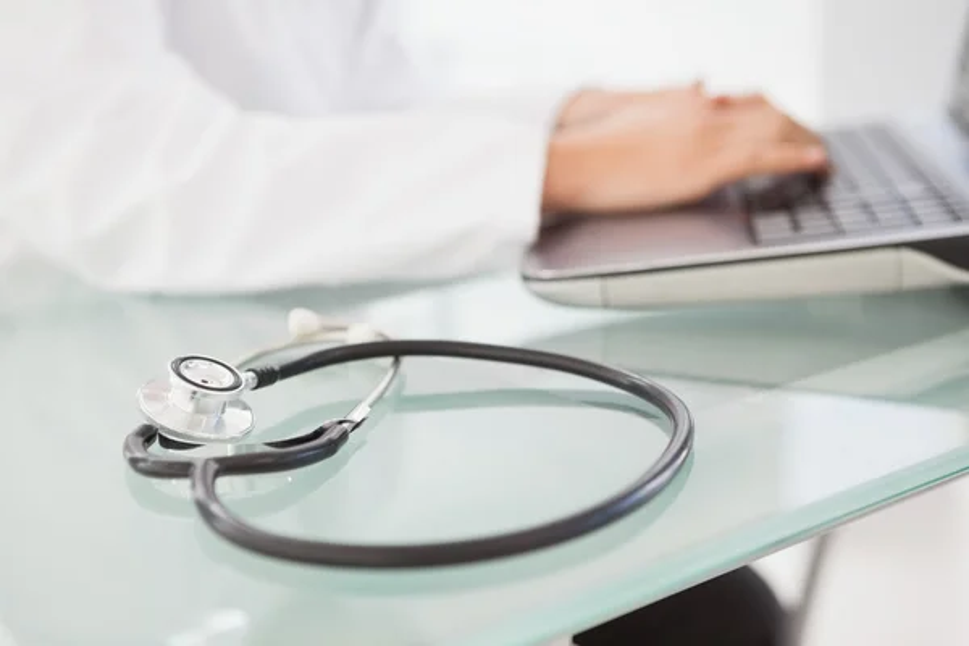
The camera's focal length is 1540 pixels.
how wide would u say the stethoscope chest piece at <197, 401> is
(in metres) I'd estimate 0.045 m.
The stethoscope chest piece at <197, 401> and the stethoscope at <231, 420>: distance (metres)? Somewhere around 0.019 m.
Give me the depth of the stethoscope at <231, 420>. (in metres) Depth: 0.619 m.
